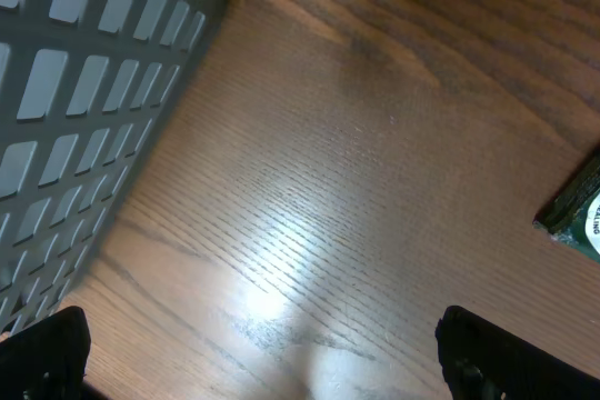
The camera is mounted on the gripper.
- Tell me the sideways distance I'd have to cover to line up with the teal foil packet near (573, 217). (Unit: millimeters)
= right: 162
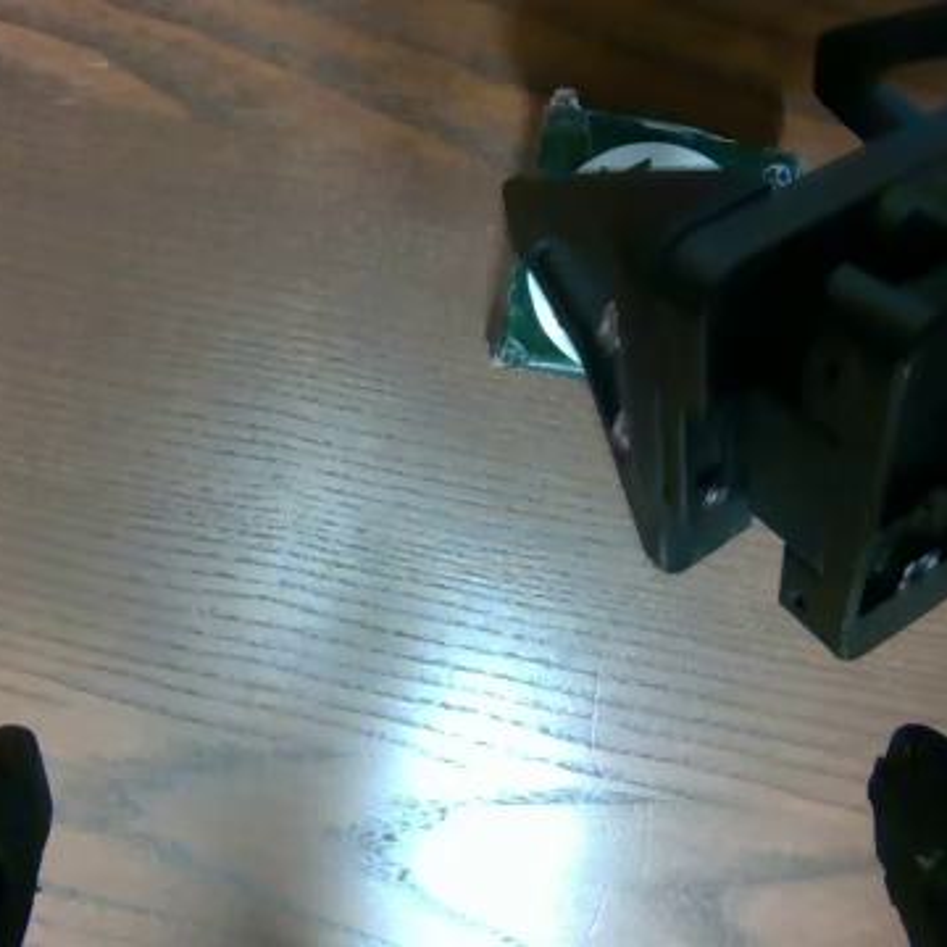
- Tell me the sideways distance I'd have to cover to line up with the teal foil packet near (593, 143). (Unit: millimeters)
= right: 32
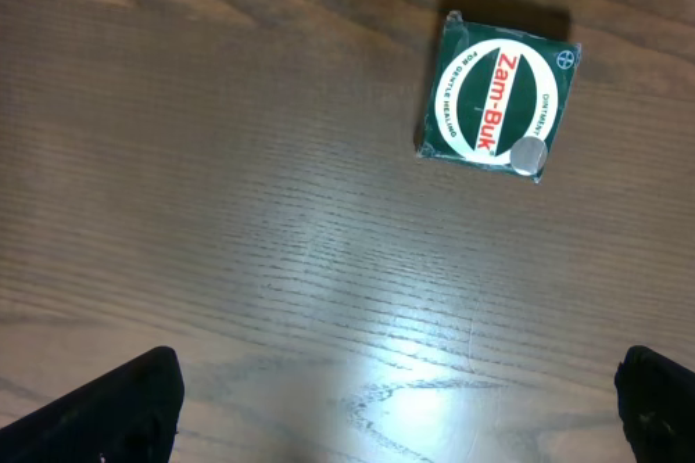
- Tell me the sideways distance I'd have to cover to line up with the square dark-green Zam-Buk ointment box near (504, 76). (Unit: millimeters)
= right: 48
